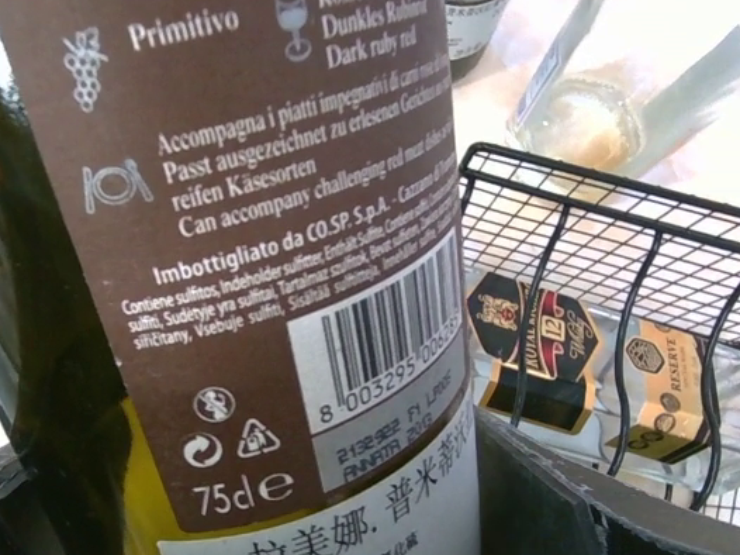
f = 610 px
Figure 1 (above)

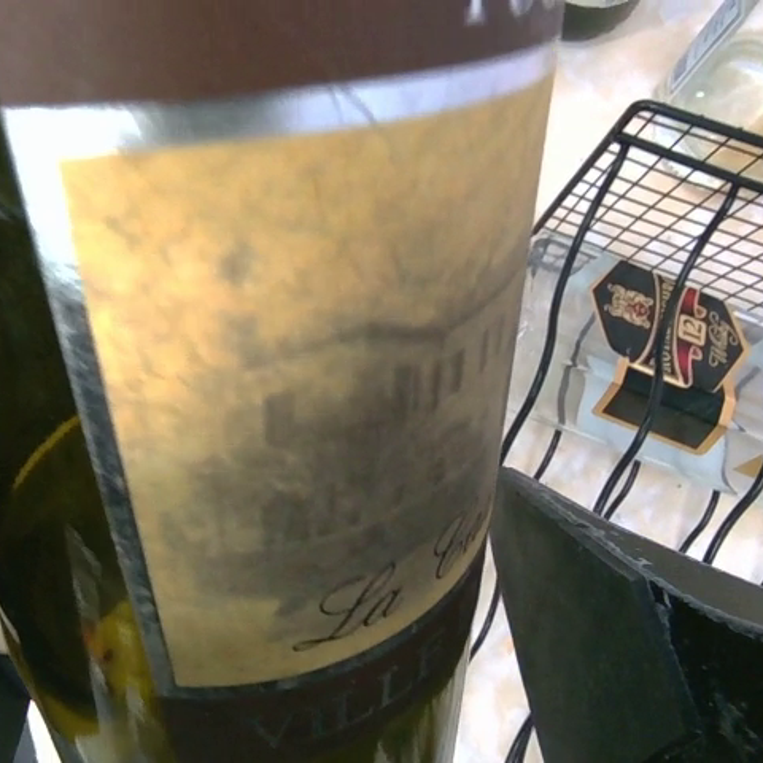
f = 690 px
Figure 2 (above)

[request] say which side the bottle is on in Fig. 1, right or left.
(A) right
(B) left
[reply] B
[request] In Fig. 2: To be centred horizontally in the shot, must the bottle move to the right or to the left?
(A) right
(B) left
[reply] A
